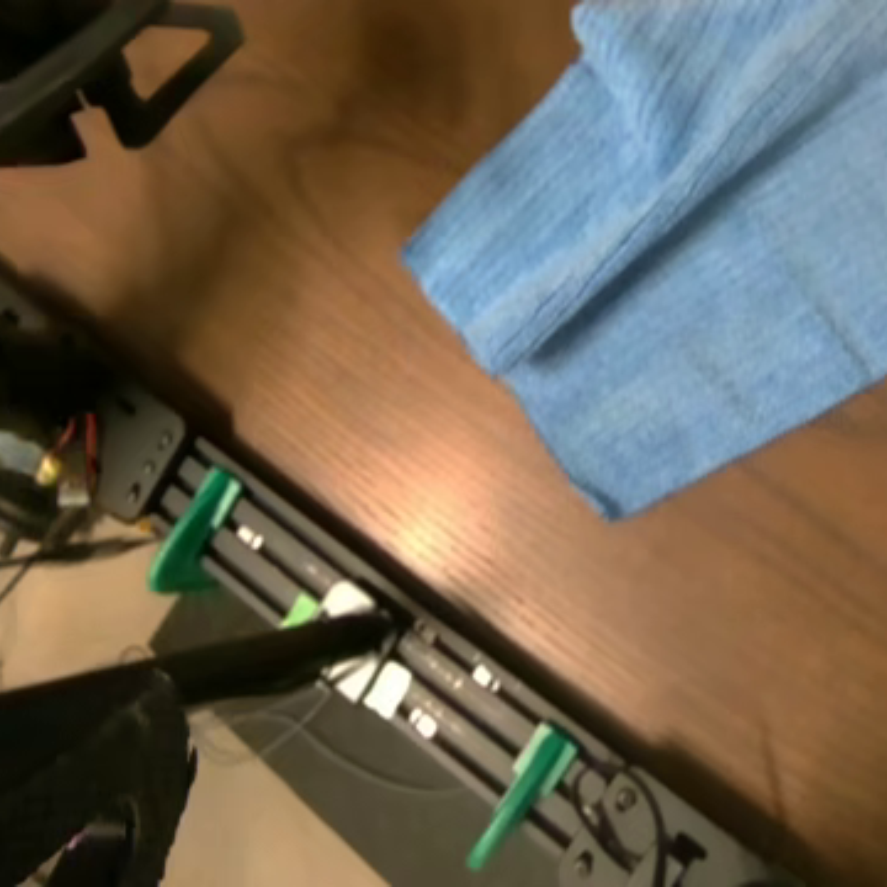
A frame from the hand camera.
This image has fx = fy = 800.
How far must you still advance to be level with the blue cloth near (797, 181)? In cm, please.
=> 35.4 centimeters forward.
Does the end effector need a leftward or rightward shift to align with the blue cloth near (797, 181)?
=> The answer is right.
